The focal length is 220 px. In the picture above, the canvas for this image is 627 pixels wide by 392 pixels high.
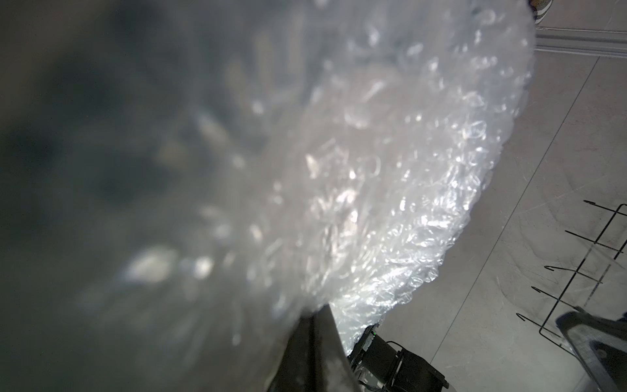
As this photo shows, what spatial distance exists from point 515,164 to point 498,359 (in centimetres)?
51.8

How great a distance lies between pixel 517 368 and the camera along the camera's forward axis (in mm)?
601

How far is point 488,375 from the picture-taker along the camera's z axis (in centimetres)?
63.5

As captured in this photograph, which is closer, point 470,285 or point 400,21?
point 400,21

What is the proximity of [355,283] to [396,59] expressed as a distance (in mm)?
81

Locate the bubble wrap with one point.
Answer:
(390,186)

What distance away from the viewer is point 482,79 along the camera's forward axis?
0.075m

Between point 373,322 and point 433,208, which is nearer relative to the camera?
point 433,208

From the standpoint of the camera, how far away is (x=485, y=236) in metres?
0.635

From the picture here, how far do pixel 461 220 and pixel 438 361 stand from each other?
2.750 ft

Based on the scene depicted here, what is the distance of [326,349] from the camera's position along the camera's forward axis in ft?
0.229

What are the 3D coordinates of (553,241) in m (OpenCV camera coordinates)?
(0.617, 0.126, 0.562)

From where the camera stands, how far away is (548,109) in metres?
0.565

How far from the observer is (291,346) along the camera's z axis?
7.1 centimetres

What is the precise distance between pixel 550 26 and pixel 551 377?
0.837 m

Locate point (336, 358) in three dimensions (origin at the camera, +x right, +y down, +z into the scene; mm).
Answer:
(7, 48, 66)

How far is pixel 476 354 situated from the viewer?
25.56 inches
